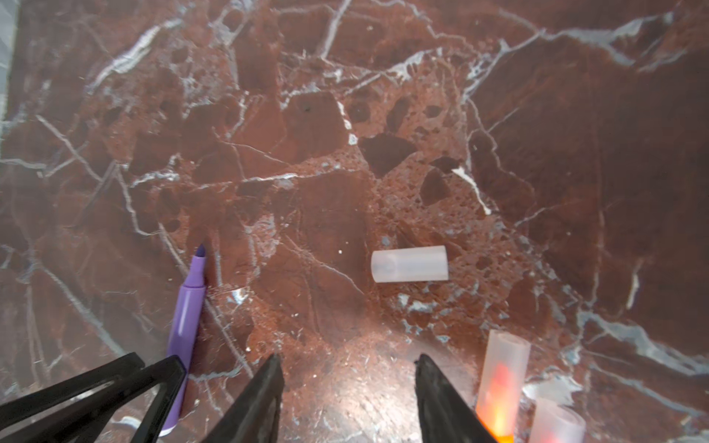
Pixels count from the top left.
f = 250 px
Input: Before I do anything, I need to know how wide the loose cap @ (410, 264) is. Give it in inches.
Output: 0.6 in
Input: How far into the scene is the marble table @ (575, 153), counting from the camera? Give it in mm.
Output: I'd estimate 112 mm.
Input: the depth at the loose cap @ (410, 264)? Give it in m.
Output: Roughly 0.122 m.
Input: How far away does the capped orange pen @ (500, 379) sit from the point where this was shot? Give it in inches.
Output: Approximately 4.3 in.
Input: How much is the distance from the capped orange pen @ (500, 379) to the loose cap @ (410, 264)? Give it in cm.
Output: The distance is about 6.0 cm.
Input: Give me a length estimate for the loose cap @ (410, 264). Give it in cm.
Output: Best guess, 3.6 cm.
